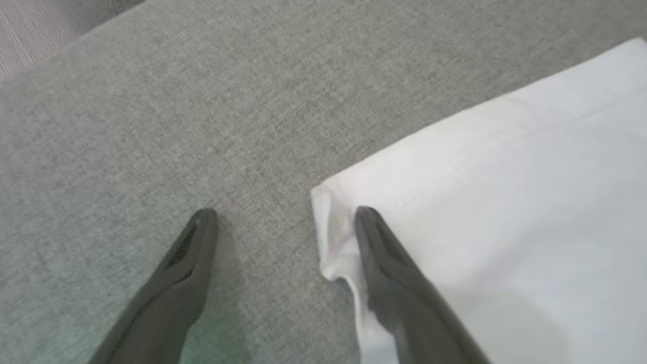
**Question:** Tell me the distance between pixel (566,85) and pixel (162,225). Measure in centimeters. A rough figure will do. Spell it out.
**Answer:** Fourteen centimetres.

**Question:** Range to pixel (158,82), in centimeters? A rough figure will do. Spell it out.
**Answer:** Eleven centimetres.

**Question:** camera to pixel (330,357) distance pls
Measure in centimeters. A rough figure will do. Spell it out.
**Answer:** Nine centimetres.

**Question:** Pixel (158,82) to pixel (7,134), how far, in centimeters? A rough figure will do. Spell it out.
**Answer:** Five centimetres.

**Question:** Need depth of pixel (566,85) from the camera. Measure in centimeters. A rough figure will do. Spell it out.
**Answer:** Thirteen centimetres.

**Question:** how far is pixel (330,357) from pixel (61,224) in real life
Measure in centimeters. A rough figure will do. Spell it out.
**Answer:** Eight centimetres.

**Question:** Can you tell how far pixel (61,224) is from the camera, in centimeters? A rough figure will do. Spell it out.
**Answer:** Nine centimetres.

**Question:** Tell me the distance from the camera to pixel (162,225). Measure in centimeters. A rough figure will do. Spell it out.
**Answer:** Ten centimetres.

